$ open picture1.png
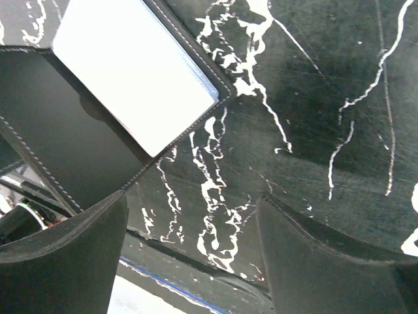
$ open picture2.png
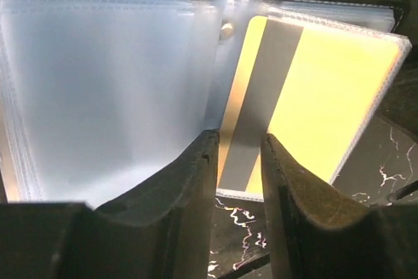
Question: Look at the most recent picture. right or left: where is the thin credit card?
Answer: right

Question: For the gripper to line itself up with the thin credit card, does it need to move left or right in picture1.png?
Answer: left

